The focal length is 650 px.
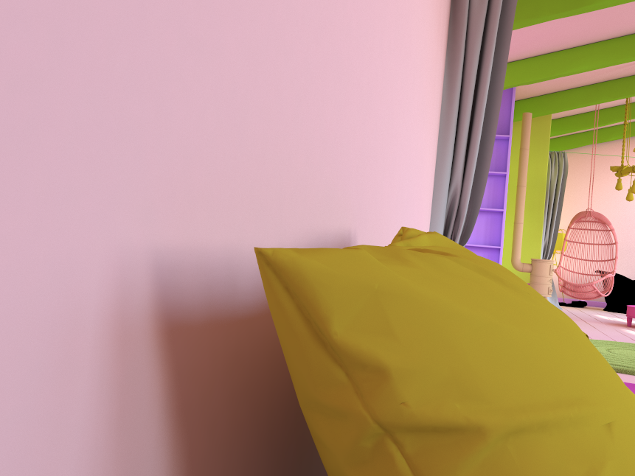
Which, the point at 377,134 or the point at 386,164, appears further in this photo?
the point at 386,164

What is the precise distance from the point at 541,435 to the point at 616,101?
1111 centimetres

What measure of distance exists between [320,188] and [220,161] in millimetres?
493

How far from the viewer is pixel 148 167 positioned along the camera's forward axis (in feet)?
2.13

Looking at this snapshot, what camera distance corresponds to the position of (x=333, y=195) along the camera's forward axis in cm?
141

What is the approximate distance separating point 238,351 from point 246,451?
0.58 feet

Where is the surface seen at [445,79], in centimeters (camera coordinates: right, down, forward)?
(76, -94, 385)

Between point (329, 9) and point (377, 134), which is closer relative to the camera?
point (329, 9)

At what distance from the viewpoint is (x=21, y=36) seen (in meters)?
0.47

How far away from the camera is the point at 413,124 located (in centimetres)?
263

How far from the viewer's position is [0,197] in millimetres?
461

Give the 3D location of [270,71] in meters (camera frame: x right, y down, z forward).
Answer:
(-0.07, -0.25, 0.96)

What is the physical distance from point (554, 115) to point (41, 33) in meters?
11.3

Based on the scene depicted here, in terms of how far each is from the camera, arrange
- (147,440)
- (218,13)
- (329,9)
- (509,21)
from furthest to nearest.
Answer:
(509,21) → (329,9) → (218,13) → (147,440)

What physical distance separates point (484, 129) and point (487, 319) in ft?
11.0

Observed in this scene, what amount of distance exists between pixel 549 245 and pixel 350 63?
10620 millimetres

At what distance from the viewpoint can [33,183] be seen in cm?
49

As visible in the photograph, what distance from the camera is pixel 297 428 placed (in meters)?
1.27

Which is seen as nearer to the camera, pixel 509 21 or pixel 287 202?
pixel 287 202

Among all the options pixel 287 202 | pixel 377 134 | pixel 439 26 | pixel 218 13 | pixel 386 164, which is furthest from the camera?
pixel 439 26

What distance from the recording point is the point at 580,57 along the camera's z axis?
7206 millimetres

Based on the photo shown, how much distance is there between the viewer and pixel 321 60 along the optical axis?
123 cm

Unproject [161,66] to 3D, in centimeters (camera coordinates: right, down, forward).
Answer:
(-16, -17, 66)
